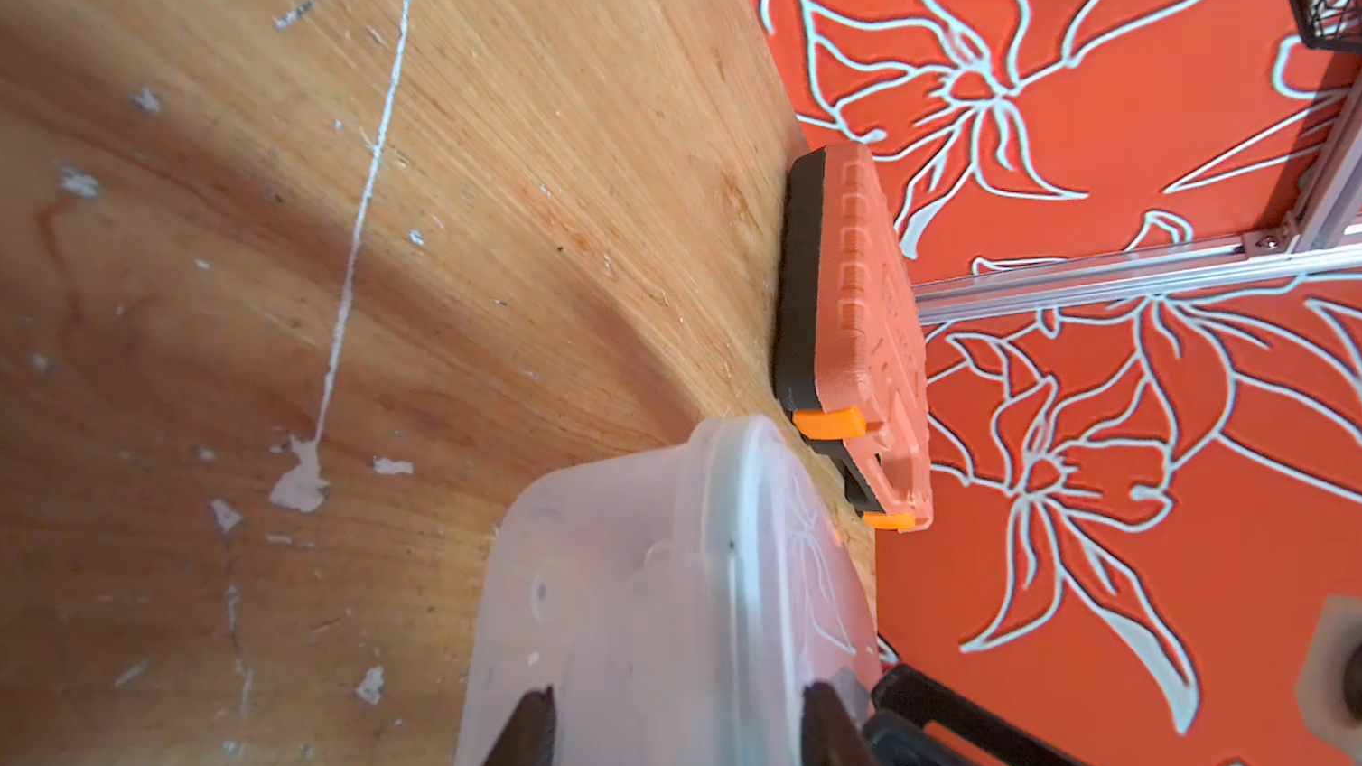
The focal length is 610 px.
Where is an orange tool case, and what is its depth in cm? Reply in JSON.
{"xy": [852, 350], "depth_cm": 34.6}
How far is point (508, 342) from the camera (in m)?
0.174
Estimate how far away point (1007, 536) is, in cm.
60.8
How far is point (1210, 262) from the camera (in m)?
0.595
